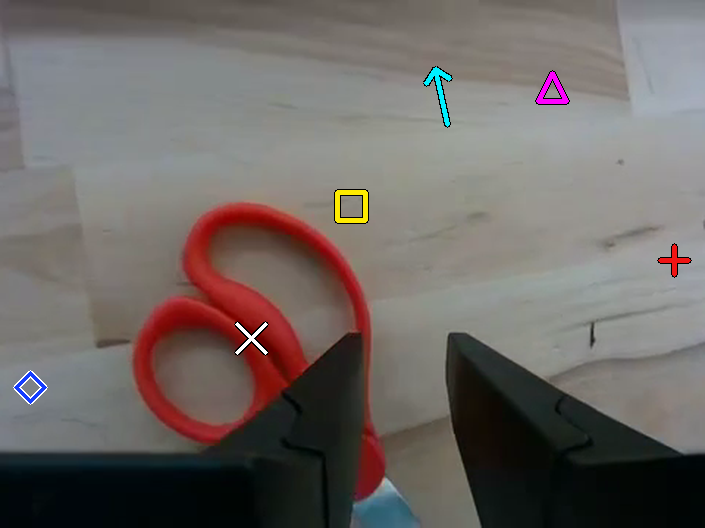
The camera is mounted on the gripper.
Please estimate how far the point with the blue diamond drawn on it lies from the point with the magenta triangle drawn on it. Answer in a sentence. It's about 6.2 inches.
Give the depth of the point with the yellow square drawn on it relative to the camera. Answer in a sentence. I'd say 4.9 inches.
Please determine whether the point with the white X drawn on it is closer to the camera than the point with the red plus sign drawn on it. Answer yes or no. yes
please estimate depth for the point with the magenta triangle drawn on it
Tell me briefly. Maybe 5.5 inches.
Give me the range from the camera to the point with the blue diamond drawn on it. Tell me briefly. Depth: 4.2 inches.
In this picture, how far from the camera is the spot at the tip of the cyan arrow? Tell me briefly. Estimated at 5.2 inches.
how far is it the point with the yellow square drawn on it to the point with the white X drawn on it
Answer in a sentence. The distance is about 1.7 inches.
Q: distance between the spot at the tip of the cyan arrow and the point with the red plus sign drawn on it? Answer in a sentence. I get 3.8 inches.
